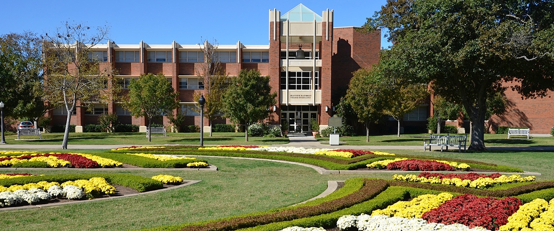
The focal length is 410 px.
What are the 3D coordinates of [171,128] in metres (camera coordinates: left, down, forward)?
(11.71, 1.41, 45.53)

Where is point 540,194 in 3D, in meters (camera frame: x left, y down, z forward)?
(-5.39, 1.61, 8.40)

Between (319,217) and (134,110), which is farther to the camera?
(134,110)

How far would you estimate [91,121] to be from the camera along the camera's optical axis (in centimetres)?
4753

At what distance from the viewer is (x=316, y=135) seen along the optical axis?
38.8 metres

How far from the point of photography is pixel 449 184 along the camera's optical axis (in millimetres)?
9992

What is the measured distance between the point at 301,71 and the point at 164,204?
34456 millimetres

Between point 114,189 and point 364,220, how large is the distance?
18.5ft

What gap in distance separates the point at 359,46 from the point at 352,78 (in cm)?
1253

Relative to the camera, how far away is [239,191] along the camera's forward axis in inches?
385

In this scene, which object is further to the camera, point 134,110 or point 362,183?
point 134,110

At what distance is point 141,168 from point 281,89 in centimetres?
2839

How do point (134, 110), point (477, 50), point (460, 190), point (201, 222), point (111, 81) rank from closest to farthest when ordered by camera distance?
point (201, 222)
point (460, 190)
point (477, 50)
point (134, 110)
point (111, 81)

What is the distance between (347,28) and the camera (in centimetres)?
4569

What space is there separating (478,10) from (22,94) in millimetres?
34262

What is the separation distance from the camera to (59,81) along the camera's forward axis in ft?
84.4

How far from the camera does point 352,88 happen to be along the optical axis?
32.5m

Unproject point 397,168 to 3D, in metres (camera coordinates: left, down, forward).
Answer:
(-4.03, 1.78, 13.70)

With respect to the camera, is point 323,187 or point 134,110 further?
point 134,110

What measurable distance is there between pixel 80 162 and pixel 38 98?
87.4 ft

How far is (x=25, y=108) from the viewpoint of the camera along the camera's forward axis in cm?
3319

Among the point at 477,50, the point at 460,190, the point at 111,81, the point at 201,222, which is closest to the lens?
the point at 201,222

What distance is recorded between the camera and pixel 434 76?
2302cm
